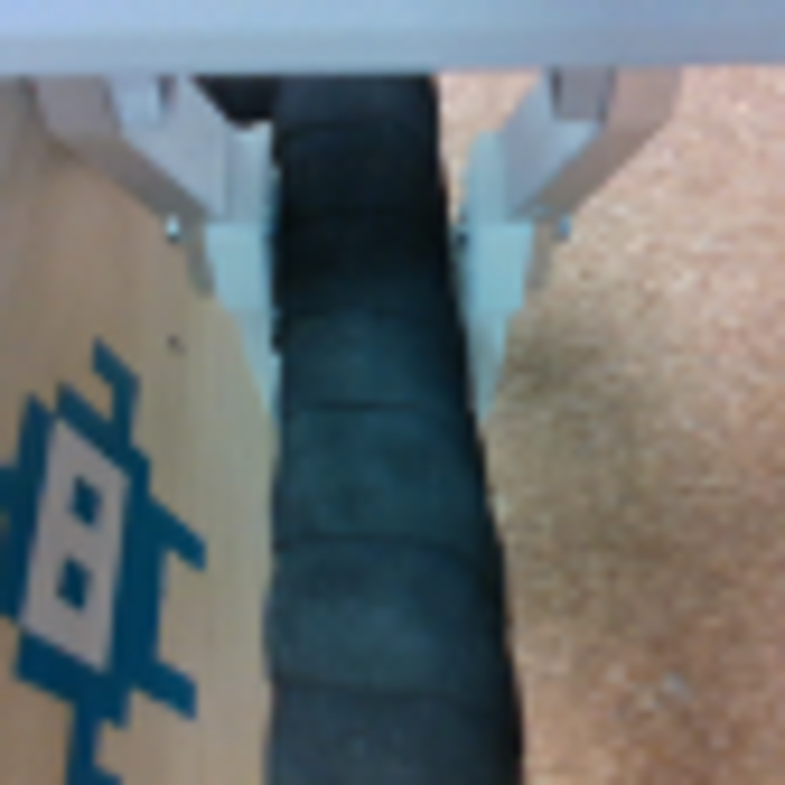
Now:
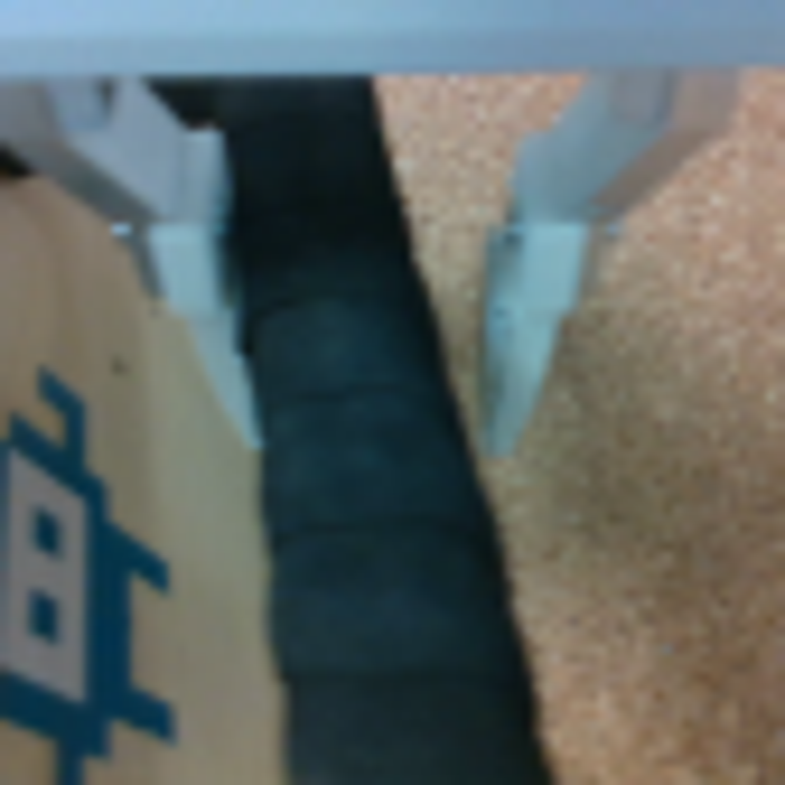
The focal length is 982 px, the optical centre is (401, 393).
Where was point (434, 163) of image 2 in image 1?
out of view
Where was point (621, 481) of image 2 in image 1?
out of view
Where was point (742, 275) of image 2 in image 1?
out of view
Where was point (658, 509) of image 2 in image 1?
out of view
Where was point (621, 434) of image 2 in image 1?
out of view
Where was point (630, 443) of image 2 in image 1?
out of view
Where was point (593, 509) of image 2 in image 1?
out of view
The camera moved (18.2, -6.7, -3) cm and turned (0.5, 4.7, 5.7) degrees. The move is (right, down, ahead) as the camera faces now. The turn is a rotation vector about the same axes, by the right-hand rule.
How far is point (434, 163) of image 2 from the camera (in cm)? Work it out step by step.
In image 1: out of view, so can't triangulate
Depth: about 35.5 cm
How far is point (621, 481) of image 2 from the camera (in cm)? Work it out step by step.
In image 1: out of view, so can't triangulate
Depth: about 27.8 cm
